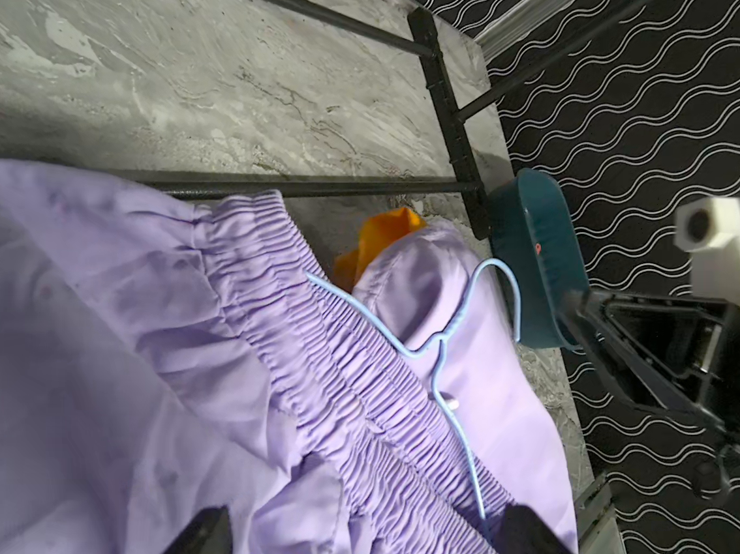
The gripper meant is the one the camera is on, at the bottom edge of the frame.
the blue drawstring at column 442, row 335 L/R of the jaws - Right.
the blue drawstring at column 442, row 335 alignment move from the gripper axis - Right by 4.3 centimetres, down by 5.4 centimetres.
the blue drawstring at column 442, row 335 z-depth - 26.0 centimetres.
